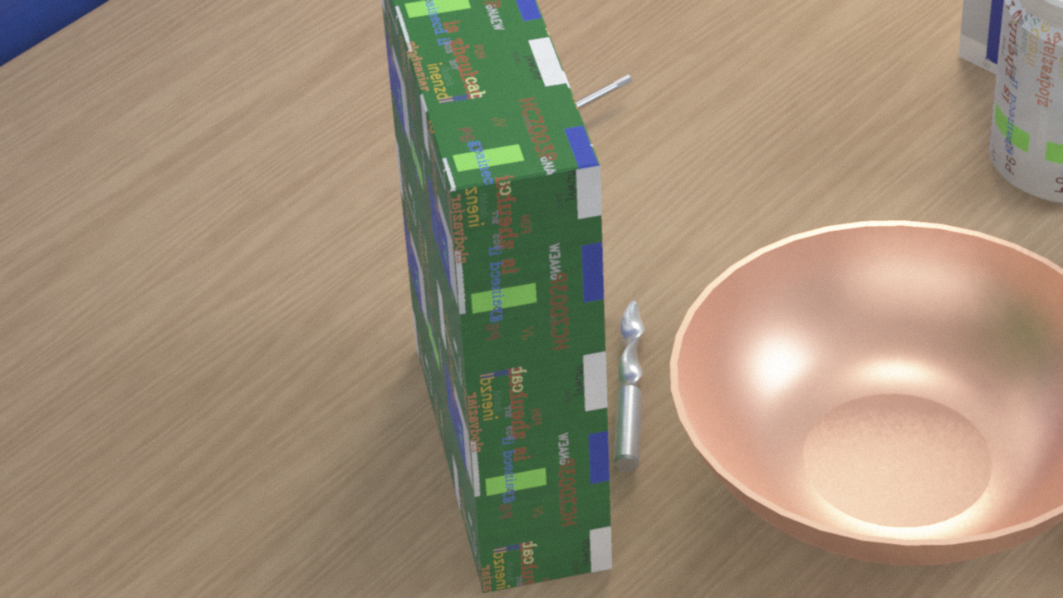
What's the distance to the box near (505,281) from the camera position?
Answer:
91.6 centimeters
How far back from the lens is the bowl near (883,389)?
Answer:
110.1 centimeters
What's the distance from my viewpoint to the spot at pixel (773,453)?
Answer:
107.2 centimeters
At what distance from the camera does the spot at pixel (587,316) appear?
Answer:
93.7 centimeters
